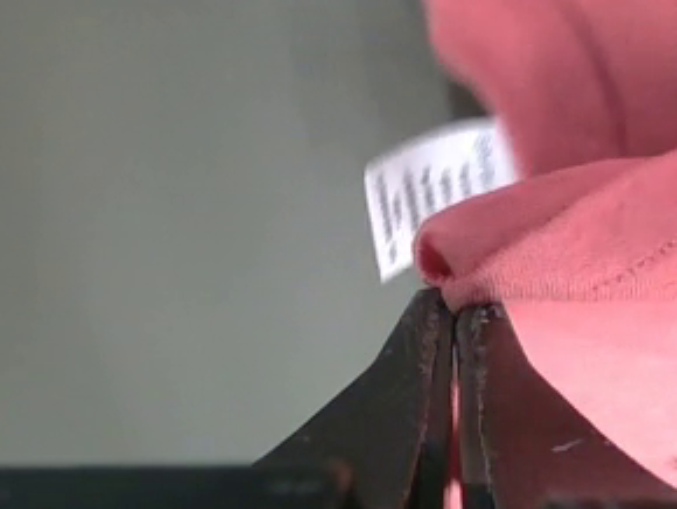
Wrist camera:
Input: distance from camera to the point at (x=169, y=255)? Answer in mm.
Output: 234
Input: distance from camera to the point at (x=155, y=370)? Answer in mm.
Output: 253
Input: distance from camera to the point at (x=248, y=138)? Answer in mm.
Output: 214
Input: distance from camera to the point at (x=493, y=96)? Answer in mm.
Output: 183
